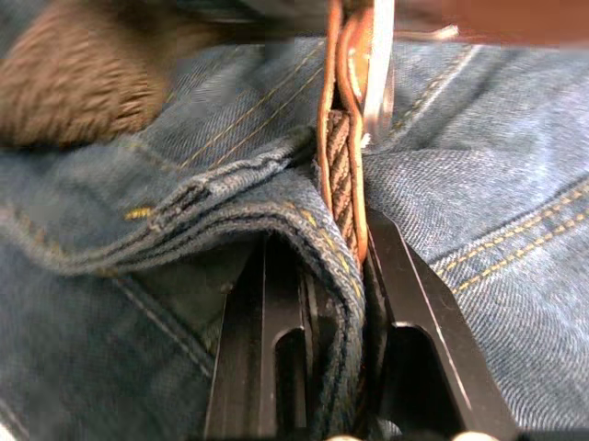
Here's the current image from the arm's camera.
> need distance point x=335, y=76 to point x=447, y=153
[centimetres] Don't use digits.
Six centimetres
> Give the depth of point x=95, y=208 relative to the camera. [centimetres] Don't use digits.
Ten centimetres
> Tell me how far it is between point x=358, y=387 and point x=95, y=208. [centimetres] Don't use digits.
Nine centimetres
